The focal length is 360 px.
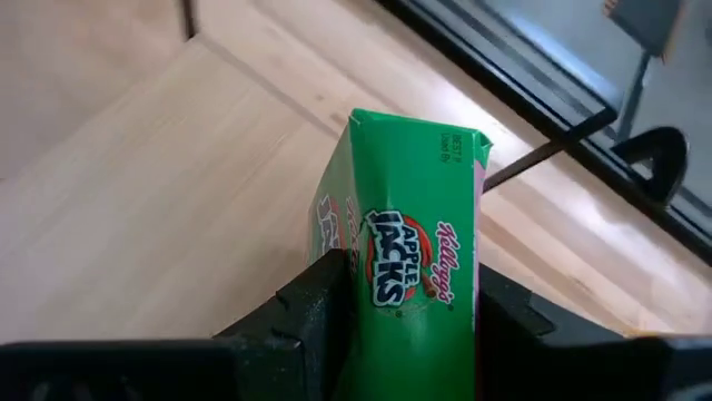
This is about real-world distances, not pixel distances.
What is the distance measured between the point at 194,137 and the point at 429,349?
194mm

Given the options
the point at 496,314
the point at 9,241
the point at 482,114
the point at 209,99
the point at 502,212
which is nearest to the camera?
the point at 496,314

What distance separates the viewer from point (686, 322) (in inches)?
13.99

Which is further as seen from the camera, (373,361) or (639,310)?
(639,310)

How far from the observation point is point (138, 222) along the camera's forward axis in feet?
0.623

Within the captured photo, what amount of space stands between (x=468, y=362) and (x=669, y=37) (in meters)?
3.151

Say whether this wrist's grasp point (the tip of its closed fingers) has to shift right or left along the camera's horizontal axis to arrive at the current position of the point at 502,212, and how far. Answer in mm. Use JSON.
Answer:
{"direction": "right", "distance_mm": 115}

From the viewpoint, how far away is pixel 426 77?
349 millimetres

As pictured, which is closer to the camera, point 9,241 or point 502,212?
point 9,241

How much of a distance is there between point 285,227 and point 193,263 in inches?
2.08

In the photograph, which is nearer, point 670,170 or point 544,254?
point 544,254

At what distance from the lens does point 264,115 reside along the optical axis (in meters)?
0.232

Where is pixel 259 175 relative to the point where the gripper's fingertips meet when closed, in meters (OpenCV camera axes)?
(-0.074, -0.034, 0.110)

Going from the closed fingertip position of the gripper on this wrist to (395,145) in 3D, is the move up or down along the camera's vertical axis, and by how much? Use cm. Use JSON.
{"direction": "up", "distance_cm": 3.1}

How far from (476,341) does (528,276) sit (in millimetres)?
268

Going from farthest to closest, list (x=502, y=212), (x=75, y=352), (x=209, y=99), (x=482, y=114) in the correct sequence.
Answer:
(x=482, y=114) > (x=502, y=212) > (x=209, y=99) > (x=75, y=352)

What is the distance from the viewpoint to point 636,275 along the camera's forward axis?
355 mm

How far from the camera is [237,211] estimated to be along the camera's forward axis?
208 millimetres

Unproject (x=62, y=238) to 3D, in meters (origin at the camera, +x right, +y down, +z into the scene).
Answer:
(-0.149, 0.019, 0.177)

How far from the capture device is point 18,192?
0.176m

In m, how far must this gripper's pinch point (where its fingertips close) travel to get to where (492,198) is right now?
0.244

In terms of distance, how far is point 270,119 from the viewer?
23.3 centimetres

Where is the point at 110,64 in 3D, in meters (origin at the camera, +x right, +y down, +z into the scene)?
(-0.182, -0.098, 0.257)

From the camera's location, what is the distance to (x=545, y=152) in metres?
0.159

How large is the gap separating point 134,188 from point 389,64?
242 mm

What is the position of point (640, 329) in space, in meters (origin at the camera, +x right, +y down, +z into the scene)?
(0.258, 0.120, 0.334)

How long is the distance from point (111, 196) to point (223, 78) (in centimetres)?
9.7
